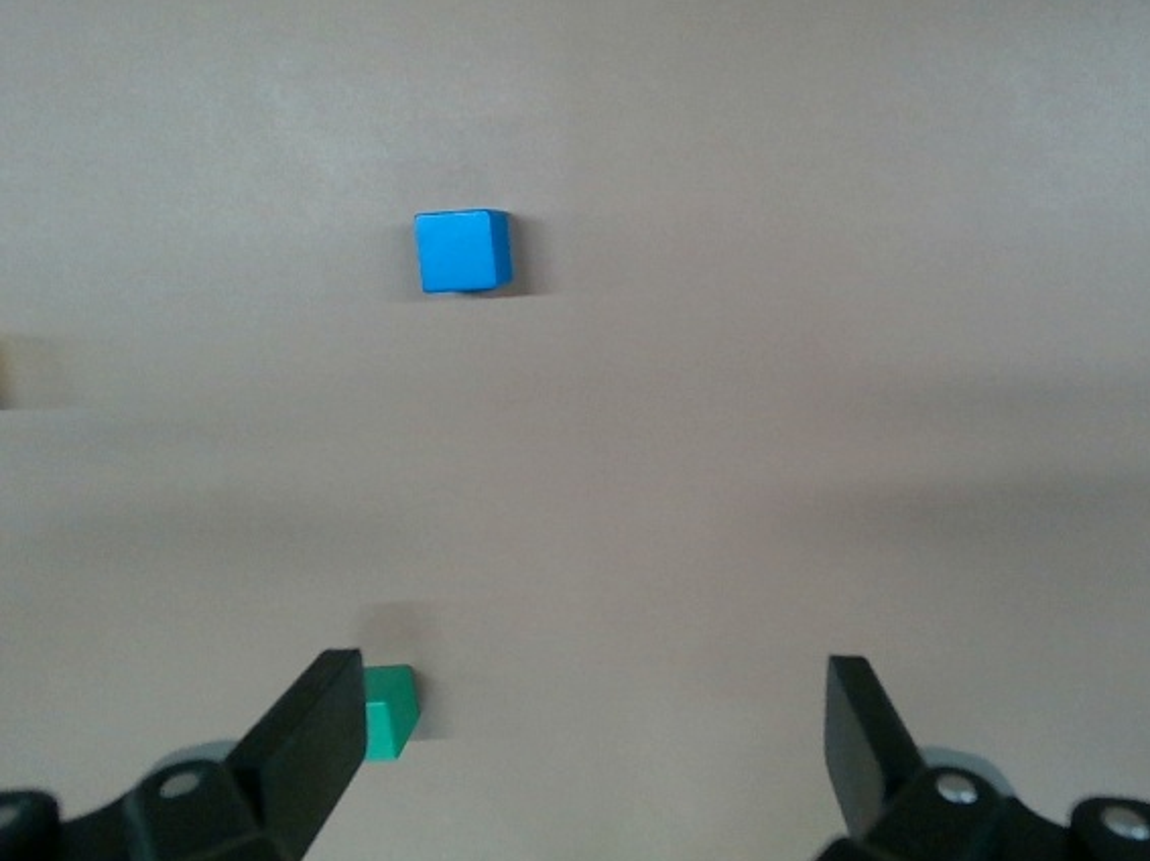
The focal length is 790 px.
With the camera held level facing north, which way from centre lies the green cube seen at (391, 711), west or east? West
If the image is split into two equal columns numbered 0 and 1 from the left, which holds the green cube seen at (391, 711), column 1 or column 0? Column 0
